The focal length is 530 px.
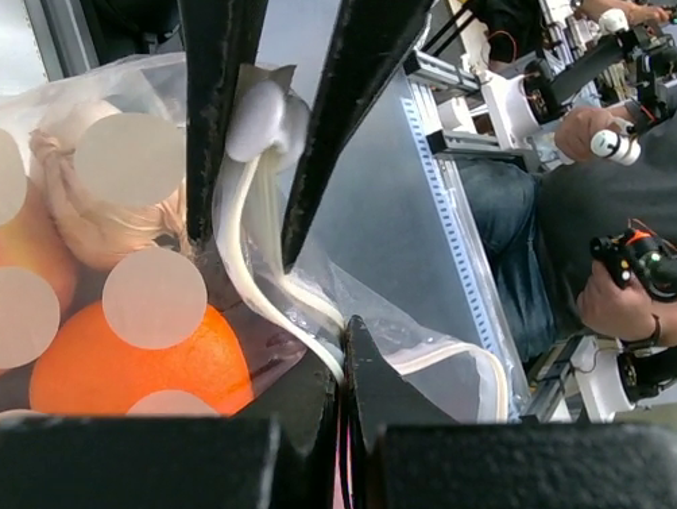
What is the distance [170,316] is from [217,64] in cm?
6.1

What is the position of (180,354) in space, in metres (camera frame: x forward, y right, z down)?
(0.129, -0.039, 0.024)

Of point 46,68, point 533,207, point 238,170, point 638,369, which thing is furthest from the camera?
point 533,207

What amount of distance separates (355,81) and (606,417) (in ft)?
3.232

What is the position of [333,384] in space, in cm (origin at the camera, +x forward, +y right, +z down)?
(10.0, -0.1, 2.4)

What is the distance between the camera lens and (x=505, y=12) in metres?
2.353

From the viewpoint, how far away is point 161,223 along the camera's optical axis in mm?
133

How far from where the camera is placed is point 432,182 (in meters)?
0.724

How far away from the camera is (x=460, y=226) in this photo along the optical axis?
29.82 inches

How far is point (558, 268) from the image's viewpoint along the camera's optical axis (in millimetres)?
1070

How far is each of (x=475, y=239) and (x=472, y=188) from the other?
129 millimetres

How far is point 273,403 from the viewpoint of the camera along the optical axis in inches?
3.52

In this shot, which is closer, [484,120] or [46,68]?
[46,68]

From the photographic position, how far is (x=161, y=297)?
129 mm

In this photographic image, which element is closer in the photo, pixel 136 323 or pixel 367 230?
pixel 136 323

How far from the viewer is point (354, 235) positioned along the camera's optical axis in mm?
539

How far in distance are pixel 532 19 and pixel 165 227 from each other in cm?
249.8
